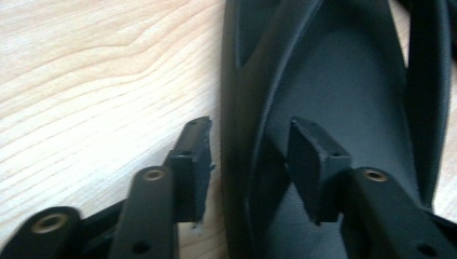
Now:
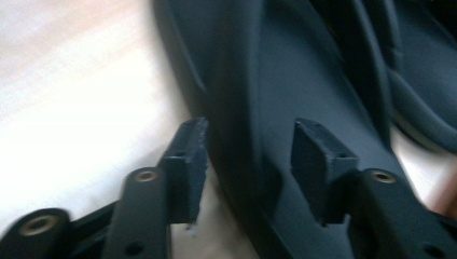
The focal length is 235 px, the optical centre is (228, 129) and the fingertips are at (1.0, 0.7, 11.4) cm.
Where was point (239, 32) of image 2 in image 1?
[370, 24]
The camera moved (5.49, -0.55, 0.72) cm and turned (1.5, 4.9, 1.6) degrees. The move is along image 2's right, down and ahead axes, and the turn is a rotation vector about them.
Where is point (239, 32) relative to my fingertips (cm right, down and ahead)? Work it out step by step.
In image 1: (370, 24)
Lens distortion: small
Without the rotation = (370, 24) rotated by (-1.5, -4.9, -1.6) degrees = (340, 32)
Disparity in x = 340 − 239 = 101 px
Pixels from centre = 340 − 228 = 112 px
Depth = (focal length × move right − pixels from centre × move ahead) / disparity = (235 × 5.49 − 112 × 0.72) / 101 = (1290.15 − 80.64) / 101 = 1209.51 / 101 = 12.0 cm
Right of the camera = (x − centre x) × depth / focal length = (239 − 228) × 12.0 / 235 = 0.6 cm
Down from the camera = (y − centre y) × depth / focal length = (32 − 129) × 12.0 / 235 = -5.0 cm
Offset = (right, down, depth) − fingertips = (0.6, -5.0, 12.0) − (1.0, 0.7, 11.4) = (-0.4, -5.7, 0.6) cm
Between the fingers? no
